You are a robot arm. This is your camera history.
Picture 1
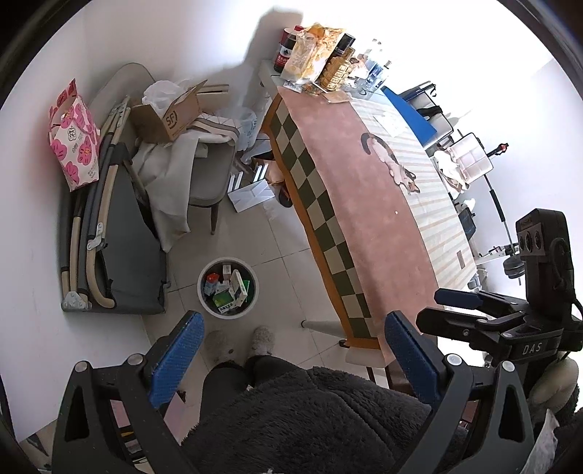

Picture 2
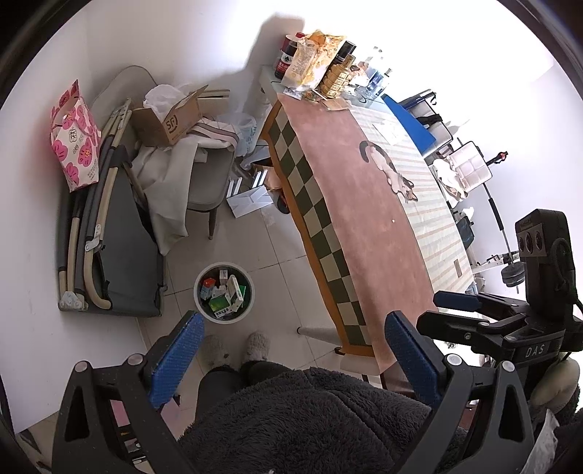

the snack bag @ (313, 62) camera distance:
0.582 m
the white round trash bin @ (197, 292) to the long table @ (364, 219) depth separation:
0.194 m
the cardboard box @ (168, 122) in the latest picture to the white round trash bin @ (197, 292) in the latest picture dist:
0.617 m
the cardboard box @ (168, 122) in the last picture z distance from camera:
0.538 m
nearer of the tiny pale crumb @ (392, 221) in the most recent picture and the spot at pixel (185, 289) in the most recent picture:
The tiny pale crumb @ (392, 221) in the most recent picture
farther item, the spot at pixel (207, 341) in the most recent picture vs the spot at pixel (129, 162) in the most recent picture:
The spot at pixel (207, 341) in the most recent picture
